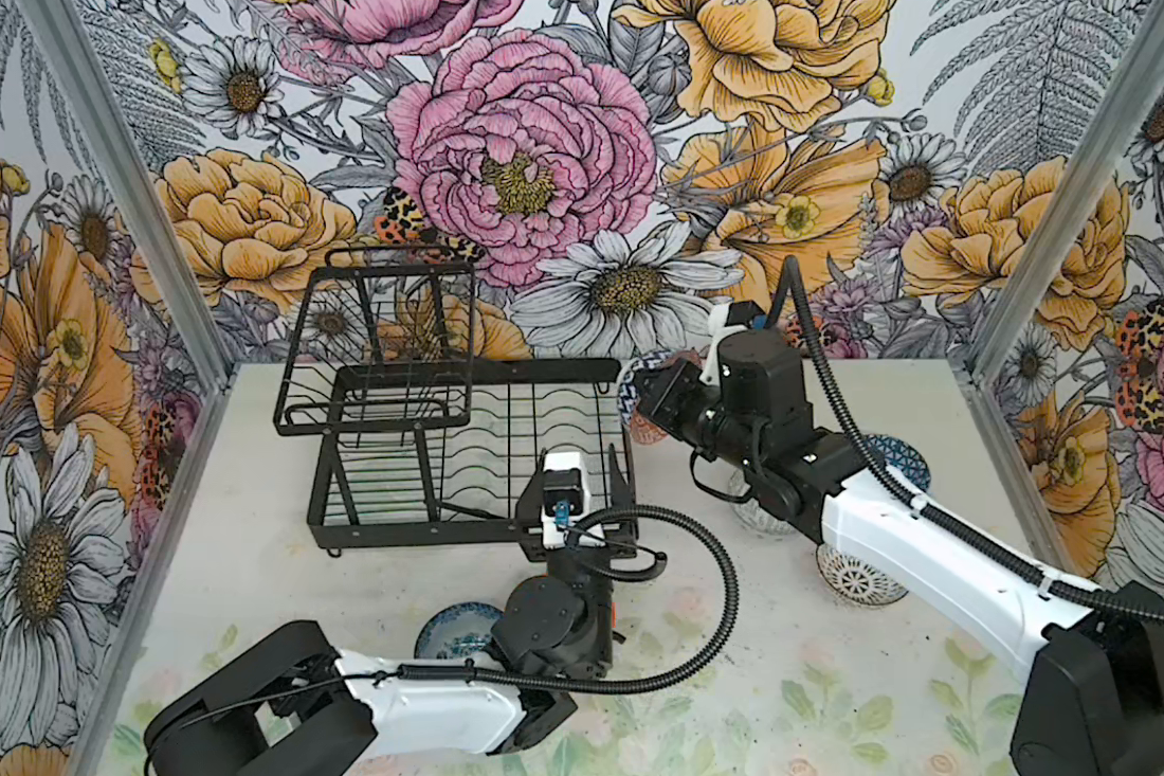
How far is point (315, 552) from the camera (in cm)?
100.5
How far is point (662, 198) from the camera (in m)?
1.058
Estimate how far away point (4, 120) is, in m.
0.800
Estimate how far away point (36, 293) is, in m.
0.850
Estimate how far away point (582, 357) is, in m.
1.271
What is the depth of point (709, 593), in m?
0.990
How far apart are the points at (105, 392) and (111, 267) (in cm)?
15.6
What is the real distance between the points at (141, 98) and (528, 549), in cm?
72.2
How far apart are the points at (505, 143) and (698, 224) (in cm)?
28.0
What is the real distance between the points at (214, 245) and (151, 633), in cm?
52.0
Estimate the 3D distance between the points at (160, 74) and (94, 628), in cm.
65.1
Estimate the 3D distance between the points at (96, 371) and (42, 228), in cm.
17.5
